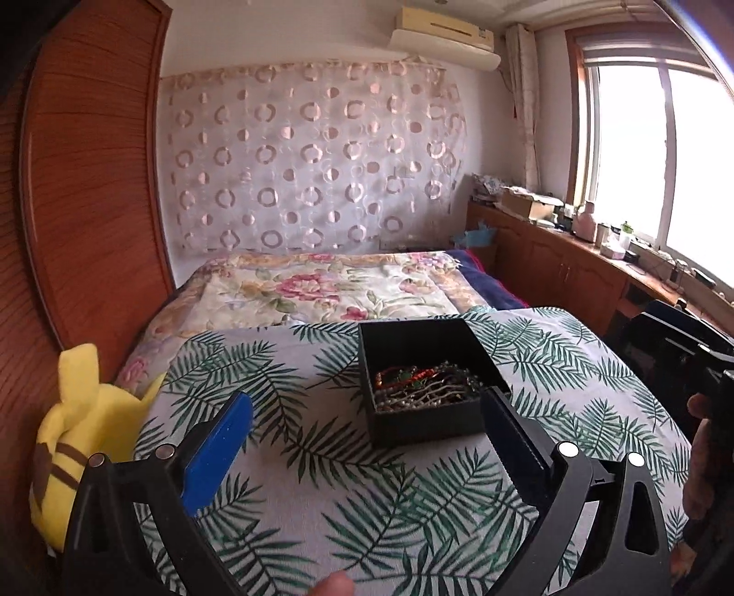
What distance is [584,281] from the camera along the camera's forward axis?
113.9cm

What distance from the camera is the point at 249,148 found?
1.625 m

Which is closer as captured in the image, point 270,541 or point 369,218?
point 270,541

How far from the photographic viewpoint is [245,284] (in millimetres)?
1137

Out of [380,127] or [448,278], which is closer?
[448,278]

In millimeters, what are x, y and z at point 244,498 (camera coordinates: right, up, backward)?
(-102, -155, -181)

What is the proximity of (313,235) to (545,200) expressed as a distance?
5.526 ft

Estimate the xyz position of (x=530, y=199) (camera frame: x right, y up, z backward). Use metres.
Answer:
(1.038, 0.719, -1.474)

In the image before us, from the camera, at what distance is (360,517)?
0.178 m

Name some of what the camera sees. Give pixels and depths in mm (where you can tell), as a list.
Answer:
- floral bedspread (330, 288): 1157 mm
- palm-leaf cloth (320, 481): 206 mm
- wooden cabinet (564, 271): 1280 mm
- yellow plush toy (77, 431)
- black open box (424, 423): 222 mm
- wooden wardrobe (82, 183)

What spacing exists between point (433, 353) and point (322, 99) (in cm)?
200.5

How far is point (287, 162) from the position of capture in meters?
1.742

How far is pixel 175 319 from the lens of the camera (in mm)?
804

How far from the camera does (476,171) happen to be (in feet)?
6.611

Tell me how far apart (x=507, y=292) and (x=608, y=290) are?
564 mm

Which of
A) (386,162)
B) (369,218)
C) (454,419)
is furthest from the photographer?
(369,218)

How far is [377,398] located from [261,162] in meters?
1.979

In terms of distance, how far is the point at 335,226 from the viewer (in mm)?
2057
